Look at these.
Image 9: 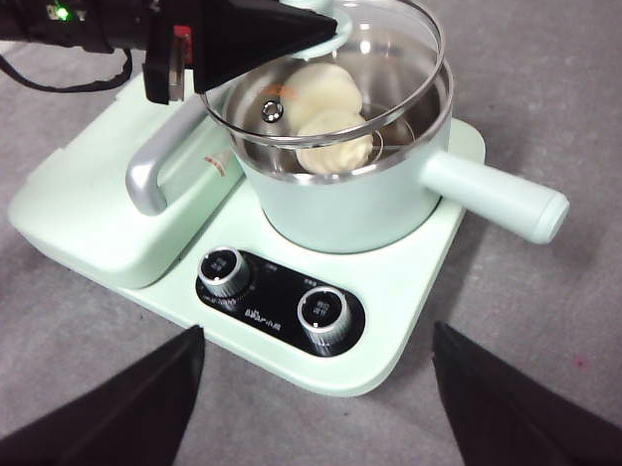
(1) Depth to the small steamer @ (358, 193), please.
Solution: ~10.8 inches
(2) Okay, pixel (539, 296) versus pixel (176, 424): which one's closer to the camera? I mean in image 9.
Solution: pixel (176, 424)
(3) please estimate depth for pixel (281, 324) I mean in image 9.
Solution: ~12.1 inches
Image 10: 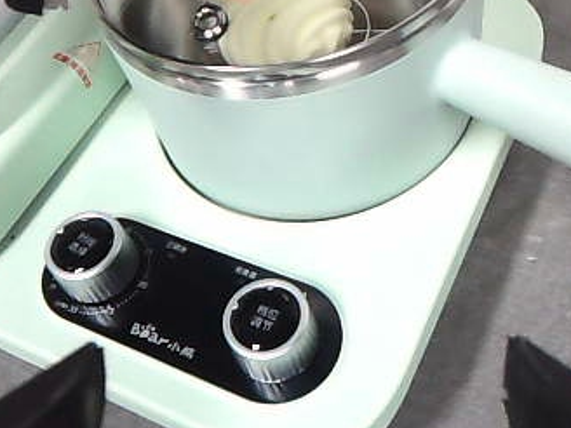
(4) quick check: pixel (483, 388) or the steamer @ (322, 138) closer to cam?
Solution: the steamer @ (322, 138)
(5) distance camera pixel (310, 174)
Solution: ~12.0 inches
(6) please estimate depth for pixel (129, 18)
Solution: ~12.6 inches
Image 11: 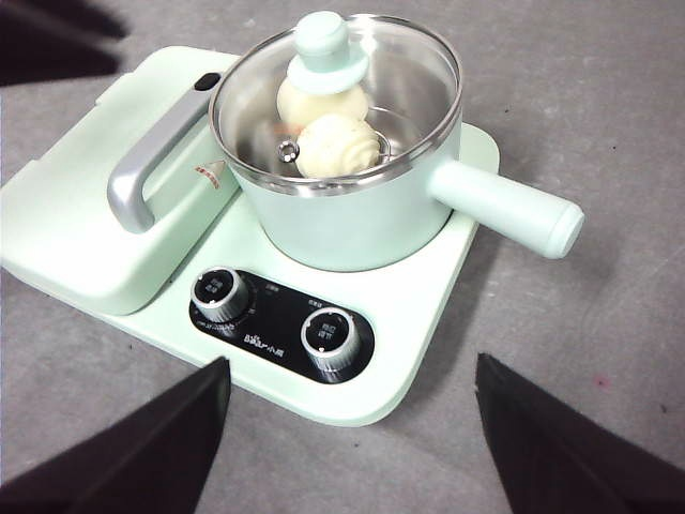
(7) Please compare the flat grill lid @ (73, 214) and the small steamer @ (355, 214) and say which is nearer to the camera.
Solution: the small steamer
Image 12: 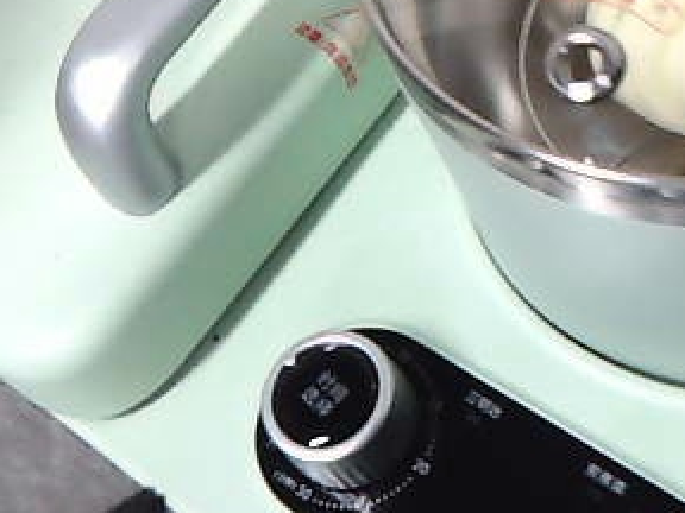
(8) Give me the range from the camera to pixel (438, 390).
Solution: ~10.3 inches
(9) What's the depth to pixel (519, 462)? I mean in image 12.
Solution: ~9.7 inches
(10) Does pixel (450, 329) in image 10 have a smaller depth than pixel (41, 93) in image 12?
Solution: nope
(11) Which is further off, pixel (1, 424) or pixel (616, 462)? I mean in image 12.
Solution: pixel (1, 424)
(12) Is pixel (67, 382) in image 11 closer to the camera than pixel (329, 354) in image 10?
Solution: nope
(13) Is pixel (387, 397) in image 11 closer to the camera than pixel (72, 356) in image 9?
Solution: yep
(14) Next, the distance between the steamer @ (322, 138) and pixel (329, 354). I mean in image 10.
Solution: ~3.2 inches
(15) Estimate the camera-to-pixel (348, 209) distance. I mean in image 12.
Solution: ~11.7 inches
